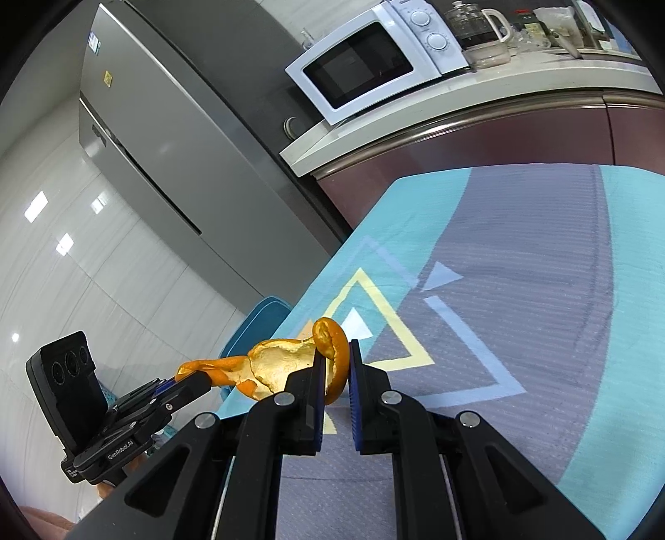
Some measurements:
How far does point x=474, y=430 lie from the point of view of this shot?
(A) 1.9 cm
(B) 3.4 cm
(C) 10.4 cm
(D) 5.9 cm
D
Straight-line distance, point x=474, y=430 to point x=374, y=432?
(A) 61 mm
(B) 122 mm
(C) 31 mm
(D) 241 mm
C
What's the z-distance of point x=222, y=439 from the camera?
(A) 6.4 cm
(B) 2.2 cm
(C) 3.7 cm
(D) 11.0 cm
A
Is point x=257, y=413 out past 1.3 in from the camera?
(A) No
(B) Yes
B
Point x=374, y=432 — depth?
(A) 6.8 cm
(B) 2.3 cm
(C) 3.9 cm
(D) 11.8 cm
A
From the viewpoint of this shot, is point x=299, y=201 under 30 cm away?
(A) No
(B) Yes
A
